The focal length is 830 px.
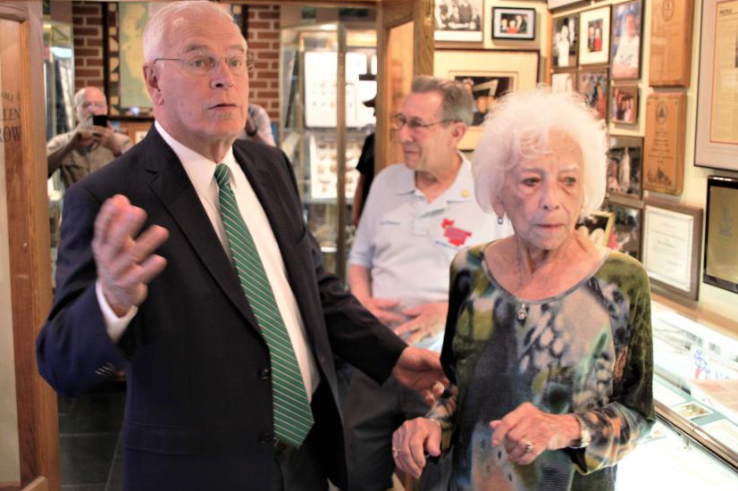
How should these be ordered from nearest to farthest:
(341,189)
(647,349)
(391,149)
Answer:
(647,349) < (391,149) < (341,189)

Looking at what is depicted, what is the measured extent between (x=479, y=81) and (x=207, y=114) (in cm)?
298

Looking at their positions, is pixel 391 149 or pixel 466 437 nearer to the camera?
pixel 466 437

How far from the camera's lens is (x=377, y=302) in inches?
116

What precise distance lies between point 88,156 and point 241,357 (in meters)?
3.81

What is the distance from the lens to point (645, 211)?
3.56 meters

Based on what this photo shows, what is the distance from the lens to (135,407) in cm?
174

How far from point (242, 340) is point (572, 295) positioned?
26.6 inches

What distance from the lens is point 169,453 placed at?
173 centimetres

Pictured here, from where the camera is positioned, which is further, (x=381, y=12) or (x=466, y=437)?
(x=381, y=12)

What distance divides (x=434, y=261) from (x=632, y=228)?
3.82ft

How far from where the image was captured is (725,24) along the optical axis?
9.62ft

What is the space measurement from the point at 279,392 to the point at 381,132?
2409mm

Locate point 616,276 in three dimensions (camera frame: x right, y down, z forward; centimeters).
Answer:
(49, 6, 164)

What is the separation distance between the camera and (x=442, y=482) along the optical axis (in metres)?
2.22

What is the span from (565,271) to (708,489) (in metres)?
0.91

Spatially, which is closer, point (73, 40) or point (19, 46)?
point (19, 46)

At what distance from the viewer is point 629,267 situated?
1.65m

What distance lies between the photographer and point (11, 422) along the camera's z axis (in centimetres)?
356

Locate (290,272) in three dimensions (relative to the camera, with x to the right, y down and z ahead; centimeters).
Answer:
(-18, 6, 192)

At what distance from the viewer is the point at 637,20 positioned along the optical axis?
3585 mm

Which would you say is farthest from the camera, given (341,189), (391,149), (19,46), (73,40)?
(73,40)

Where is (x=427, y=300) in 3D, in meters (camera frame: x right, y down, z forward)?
(0.21, 0.20, 2.98)
